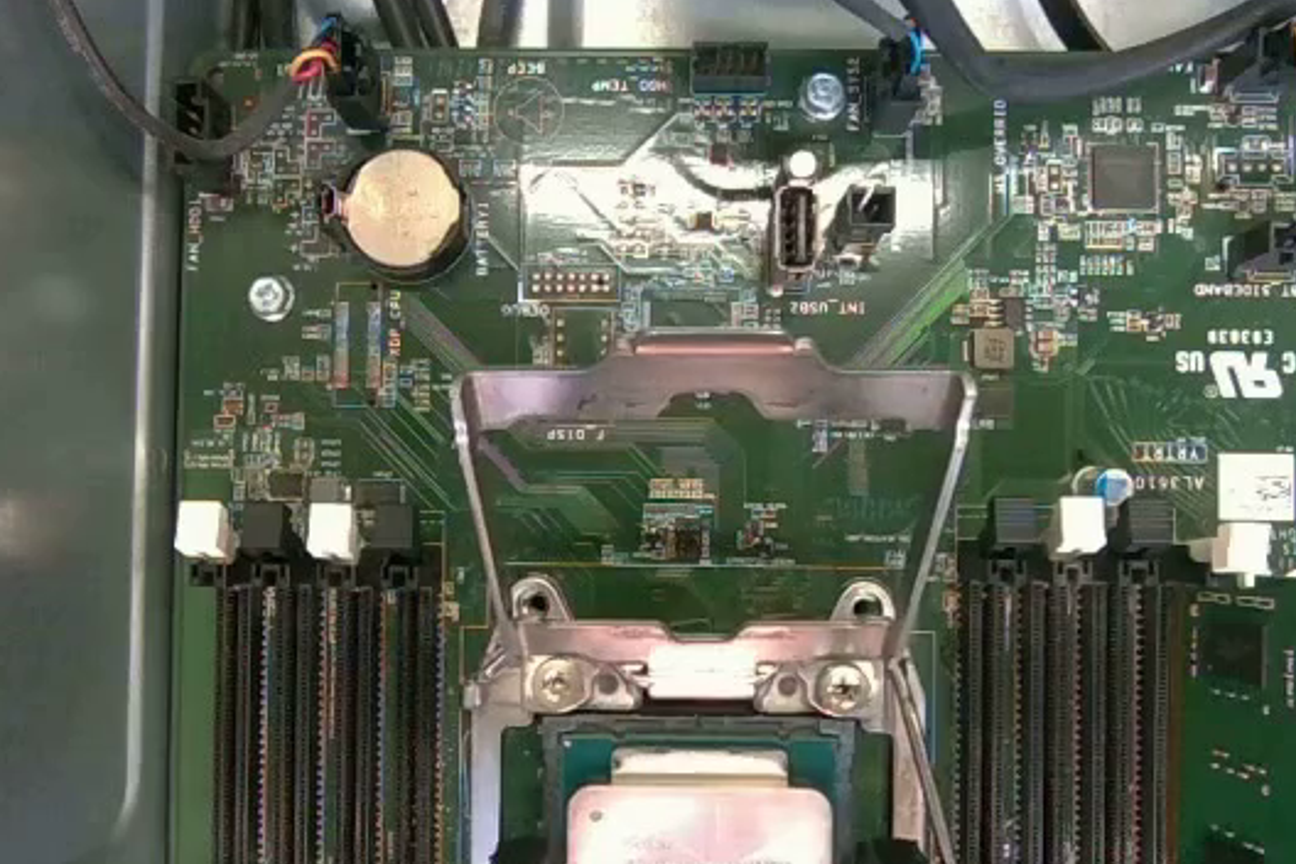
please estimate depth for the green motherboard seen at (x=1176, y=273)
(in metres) It's about 0.165 metres away.
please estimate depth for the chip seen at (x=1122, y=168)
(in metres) It's about 0.165 metres away.
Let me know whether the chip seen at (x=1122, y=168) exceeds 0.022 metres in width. Nope.
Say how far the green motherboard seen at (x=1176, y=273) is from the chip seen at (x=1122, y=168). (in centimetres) Approximately 2.0 centimetres.
